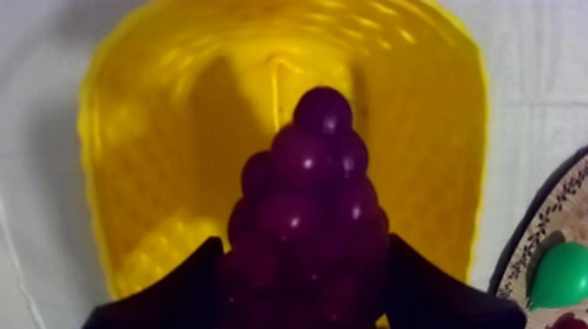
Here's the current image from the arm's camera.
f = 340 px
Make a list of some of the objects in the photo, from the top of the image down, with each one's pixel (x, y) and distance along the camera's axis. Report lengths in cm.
- yellow plastic basket: [175, 101]; 22.1 cm
- round patterned plate: [558, 213]; 26.5 cm
- green plastic toy: [561, 276]; 24.0 cm

